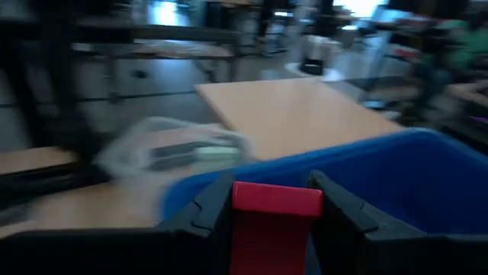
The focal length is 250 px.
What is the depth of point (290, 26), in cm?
334.8
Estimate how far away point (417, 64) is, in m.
2.144
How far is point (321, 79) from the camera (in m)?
1.604
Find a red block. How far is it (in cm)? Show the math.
Position in the image: (277, 210)
Endpoints: (234, 228), (309, 230)
Span in the image = √((309 - 234)² + (230 - 228)²) = 75 px
True span ≈ 2.6 cm
Depth = focal length × true span / span in the image = 250 × 2.6 / 75 = 8.7 cm
